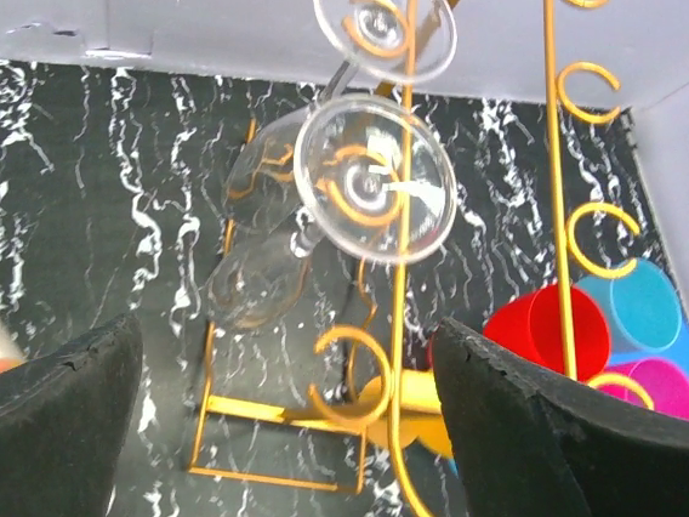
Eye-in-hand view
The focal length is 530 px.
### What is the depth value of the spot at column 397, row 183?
Close to 212 mm.

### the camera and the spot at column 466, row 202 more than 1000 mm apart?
no

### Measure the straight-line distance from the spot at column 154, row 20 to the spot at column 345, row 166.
It comes to 411 mm.

